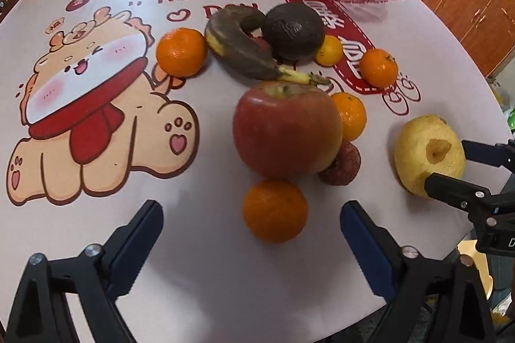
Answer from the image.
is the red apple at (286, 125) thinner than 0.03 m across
Nope.
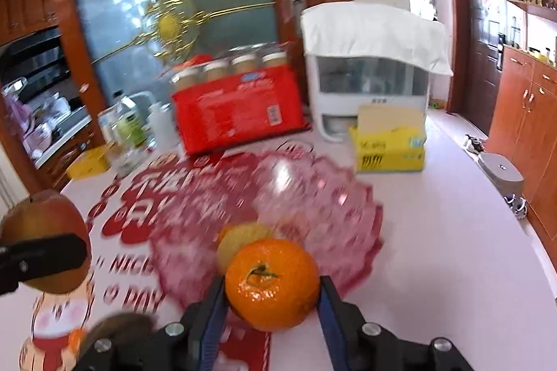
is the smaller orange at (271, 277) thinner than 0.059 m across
Yep.
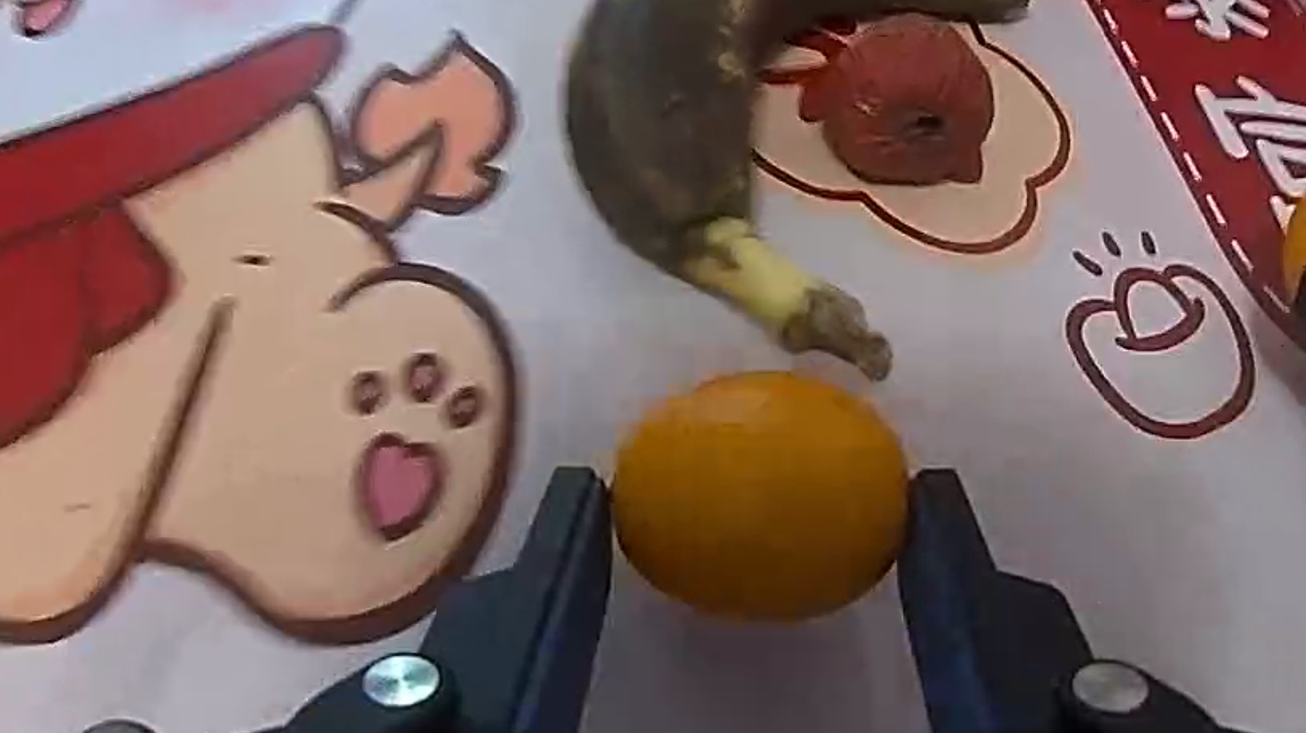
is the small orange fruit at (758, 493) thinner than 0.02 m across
Nope.
